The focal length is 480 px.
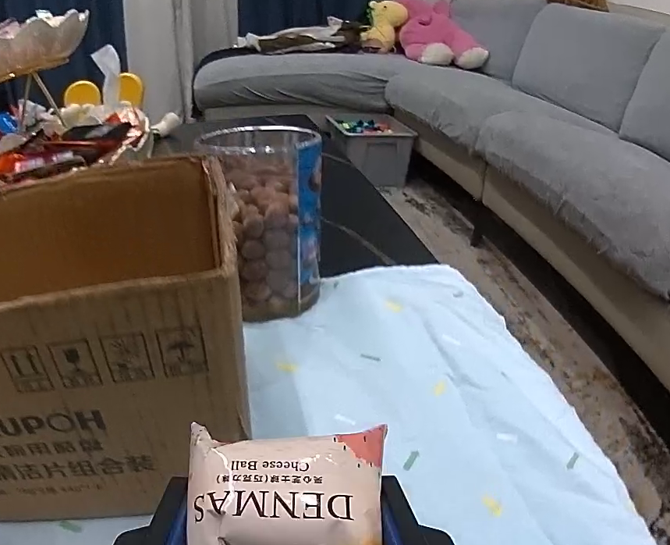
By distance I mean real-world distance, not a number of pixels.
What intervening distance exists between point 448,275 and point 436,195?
1.323m

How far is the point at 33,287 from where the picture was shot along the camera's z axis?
0.928ft

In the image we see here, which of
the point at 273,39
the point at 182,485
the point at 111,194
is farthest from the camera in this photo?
the point at 273,39

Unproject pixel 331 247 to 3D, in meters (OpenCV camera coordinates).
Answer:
(-0.003, -0.027, 0.505)

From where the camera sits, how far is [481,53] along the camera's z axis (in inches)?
78.60

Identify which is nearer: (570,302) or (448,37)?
(570,302)

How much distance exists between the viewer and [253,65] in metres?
1.769

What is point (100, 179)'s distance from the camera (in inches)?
10.44

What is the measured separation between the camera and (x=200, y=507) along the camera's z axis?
0.291 ft

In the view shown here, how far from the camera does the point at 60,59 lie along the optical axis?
491 millimetres

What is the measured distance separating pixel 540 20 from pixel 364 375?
2.041 metres

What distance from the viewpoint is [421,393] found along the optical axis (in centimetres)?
32.0

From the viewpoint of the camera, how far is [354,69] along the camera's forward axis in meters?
1.813

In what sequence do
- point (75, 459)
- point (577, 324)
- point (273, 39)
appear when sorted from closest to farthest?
point (75, 459), point (577, 324), point (273, 39)

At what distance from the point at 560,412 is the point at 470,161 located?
1143 mm

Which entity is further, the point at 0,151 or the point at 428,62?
the point at 428,62

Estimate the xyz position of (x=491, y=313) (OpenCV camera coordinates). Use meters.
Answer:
(0.140, 0.033, 0.414)

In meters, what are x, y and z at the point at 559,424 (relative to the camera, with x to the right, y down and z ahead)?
(0.159, 0.098, 0.297)

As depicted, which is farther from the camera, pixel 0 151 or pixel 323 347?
pixel 0 151

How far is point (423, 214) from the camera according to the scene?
1.567 meters

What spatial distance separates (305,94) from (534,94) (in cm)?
90.9

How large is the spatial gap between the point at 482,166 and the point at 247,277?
1078 millimetres

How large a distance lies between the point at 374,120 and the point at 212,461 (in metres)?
1.882
